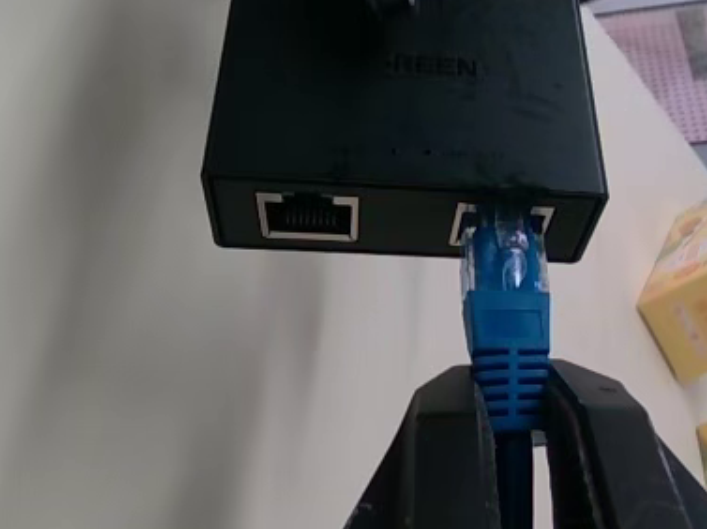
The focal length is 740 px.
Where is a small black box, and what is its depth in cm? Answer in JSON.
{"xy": [359, 124], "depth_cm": 12.1}
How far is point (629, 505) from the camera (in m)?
0.067
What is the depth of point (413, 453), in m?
0.073
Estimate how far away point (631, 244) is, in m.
0.486
